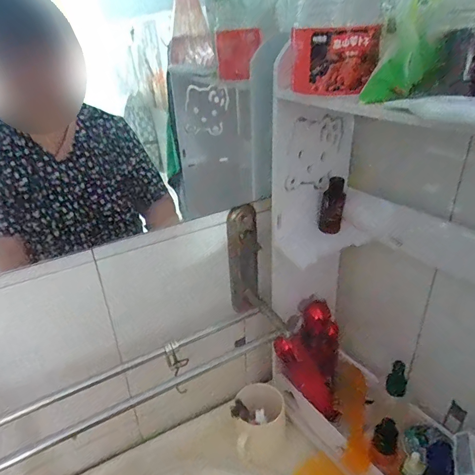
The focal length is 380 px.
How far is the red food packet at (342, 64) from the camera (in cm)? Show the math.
Endpoints: (294, 60), (378, 60)
Real span ≈ 8.0 cm
Span in pixels = 378 - 294 = 84 px
Depth = focal length × real span / span in pixels = 380 × 8.0 / 84 = 36.2 cm
